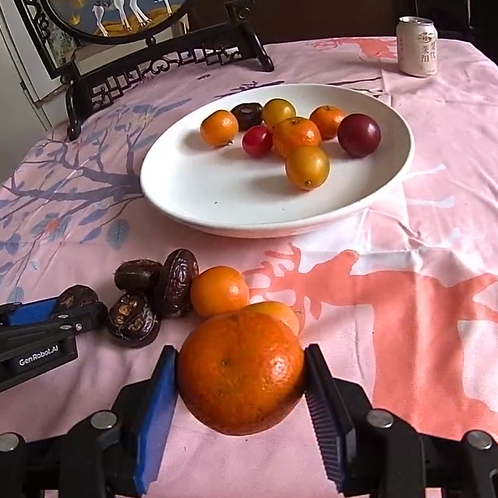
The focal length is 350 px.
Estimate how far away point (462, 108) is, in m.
0.33
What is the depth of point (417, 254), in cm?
21.9
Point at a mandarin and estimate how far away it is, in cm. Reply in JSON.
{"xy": [240, 369], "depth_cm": 10.4}
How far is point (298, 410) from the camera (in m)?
0.18
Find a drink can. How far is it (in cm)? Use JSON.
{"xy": [417, 47], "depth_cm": 38.2}
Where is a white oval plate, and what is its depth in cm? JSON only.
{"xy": [226, 198], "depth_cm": 30.1}
